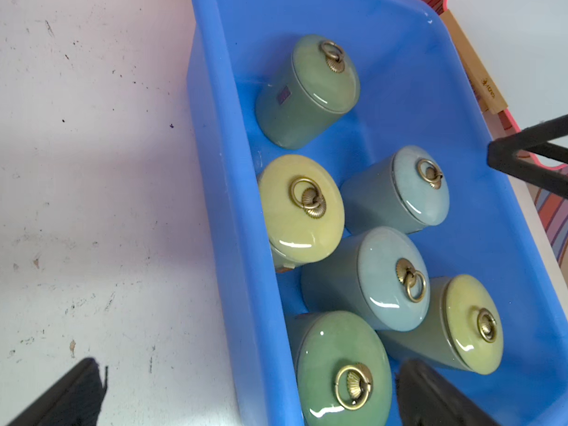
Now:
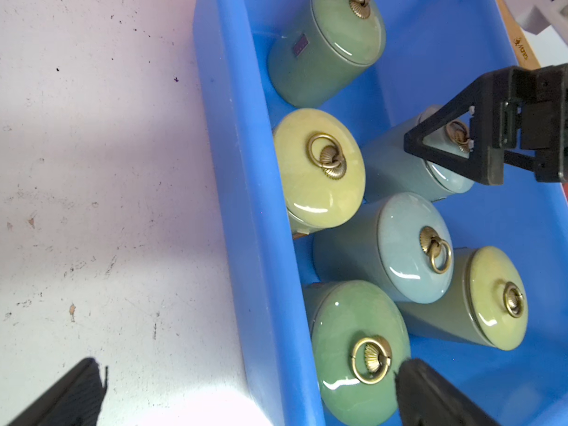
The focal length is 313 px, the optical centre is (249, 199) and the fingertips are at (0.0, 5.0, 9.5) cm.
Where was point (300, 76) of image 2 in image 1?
[284, 121]
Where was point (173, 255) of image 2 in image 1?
[168, 290]
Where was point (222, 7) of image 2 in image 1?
[209, 57]
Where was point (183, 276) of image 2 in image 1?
[178, 311]
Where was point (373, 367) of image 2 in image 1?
[355, 393]
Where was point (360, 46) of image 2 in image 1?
[336, 96]
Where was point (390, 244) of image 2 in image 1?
[369, 276]
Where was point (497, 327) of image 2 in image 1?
[473, 352]
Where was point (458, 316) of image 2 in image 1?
[437, 343]
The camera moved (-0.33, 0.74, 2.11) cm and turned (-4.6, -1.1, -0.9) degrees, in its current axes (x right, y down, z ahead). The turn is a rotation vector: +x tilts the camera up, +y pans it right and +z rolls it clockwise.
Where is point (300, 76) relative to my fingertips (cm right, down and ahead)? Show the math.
In image 1: (284, 121)
Lens distortion: small, but non-square pixels can throw off triangulation
Estimated depth ≈ 29.0 cm
Right of the camera ≈ 4.7 cm
Down from the camera ≈ -10.6 cm
Offset = (right, down, depth) - fingertips = (4.7, -10.6, 29.0) - (0.0, 5.0, 9.5) = (4.7, -15.6, 19.5) cm
Between the fingers? no
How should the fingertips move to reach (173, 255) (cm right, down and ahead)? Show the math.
In image 1: (168, 290)
Lens distortion: small
Corrected for the turn = (168, 290) rotated by (4.6, 1.1, 0.9) degrees = (175, 262)
Shift in y = 262 - 255 = 7 px, too small to triangulate
Estimated depth ≈ 24.5 cm
Right of the camera ≈ -6.0 cm
Down from the camera ≈ 4.1 cm
Offset = (right, down, depth) - fingertips = (-6.0, 4.1, 24.5) - (0.0, 5.0, 9.5) = (-6.0, -0.9, 15.0) cm
Between the fingers? no
